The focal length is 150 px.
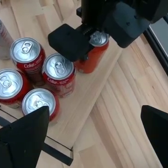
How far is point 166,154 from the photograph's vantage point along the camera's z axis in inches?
3.18

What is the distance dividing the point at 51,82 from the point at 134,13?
6.97 inches

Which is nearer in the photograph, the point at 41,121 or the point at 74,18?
the point at 41,121

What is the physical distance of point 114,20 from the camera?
0.22 meters

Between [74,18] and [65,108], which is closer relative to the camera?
[65,108]

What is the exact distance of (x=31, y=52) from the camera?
0.28m

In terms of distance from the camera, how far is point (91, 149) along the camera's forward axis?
392mm

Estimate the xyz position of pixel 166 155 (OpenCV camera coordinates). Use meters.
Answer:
(0.044, 0.038, 0.081)

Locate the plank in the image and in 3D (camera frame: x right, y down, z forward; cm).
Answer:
(99, 78), at (4.0, -1.6, 40.9)

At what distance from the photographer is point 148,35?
50.4 centimetres

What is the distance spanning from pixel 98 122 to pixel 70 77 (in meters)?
0.19

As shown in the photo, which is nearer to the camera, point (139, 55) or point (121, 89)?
point (121, 89)

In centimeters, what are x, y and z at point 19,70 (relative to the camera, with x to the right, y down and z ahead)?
(-12.4, -2.7, 29.2)

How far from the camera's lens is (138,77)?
18.43 inches

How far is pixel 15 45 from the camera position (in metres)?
0.28

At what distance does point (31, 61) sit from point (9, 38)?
0.18m

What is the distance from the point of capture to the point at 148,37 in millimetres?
508

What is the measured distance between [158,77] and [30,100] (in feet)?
1.30
